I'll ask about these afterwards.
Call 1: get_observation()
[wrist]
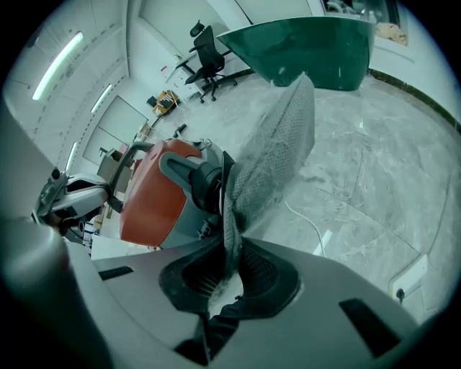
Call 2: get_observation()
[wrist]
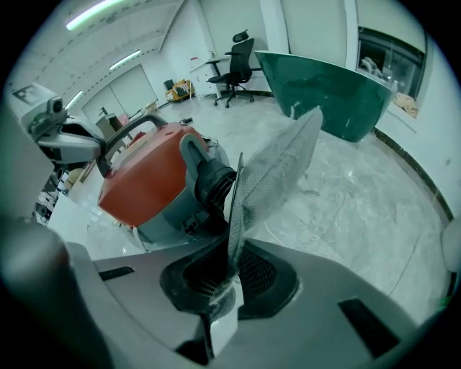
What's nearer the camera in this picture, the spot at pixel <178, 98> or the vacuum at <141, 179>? the vacuum at <141, 179>
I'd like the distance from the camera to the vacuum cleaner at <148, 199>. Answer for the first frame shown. 4.7 inches
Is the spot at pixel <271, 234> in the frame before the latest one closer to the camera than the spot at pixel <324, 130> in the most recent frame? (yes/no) yes
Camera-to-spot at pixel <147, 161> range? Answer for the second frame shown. 4.1 inches
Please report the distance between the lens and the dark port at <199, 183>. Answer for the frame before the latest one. 4.8 inches
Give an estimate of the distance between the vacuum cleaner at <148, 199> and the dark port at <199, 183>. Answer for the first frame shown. 2.9 inches
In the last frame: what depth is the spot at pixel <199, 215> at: 6.3 inches
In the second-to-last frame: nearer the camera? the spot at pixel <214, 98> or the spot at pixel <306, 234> the spot at pixel <306, 234>
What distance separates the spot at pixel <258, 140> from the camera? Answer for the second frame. 31.3 inches
